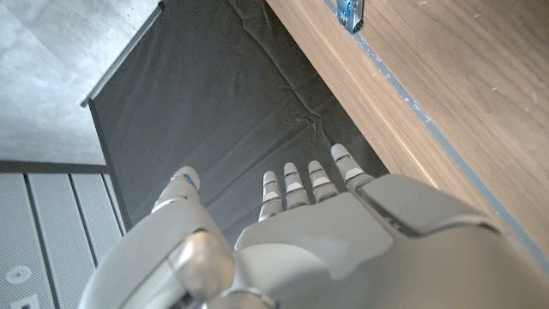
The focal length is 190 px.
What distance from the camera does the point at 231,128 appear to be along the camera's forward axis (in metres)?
0.620

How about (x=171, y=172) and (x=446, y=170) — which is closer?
(x=446, y=170)

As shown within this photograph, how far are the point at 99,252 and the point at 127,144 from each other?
0.843 metres

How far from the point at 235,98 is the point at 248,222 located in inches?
14.43

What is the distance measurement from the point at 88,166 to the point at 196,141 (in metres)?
1.297

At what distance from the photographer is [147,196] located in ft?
2.310

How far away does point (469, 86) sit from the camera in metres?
0.161

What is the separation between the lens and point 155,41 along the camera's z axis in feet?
2.621

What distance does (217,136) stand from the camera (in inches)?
24.90

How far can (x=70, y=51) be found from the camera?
0.830m

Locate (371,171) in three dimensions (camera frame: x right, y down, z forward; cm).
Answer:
(27.2, 2.9, 51.5)

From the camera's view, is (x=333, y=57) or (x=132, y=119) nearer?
(x=333, y=57)

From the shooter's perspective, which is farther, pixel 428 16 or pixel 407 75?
pixel 407 75

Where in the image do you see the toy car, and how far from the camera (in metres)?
(352, 15), 0.222 metres

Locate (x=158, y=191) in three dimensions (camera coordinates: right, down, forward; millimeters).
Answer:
(-404, 107, 688)

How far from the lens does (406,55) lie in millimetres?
205

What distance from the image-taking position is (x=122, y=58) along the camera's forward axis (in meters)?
0.863

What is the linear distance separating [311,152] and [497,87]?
0.413m
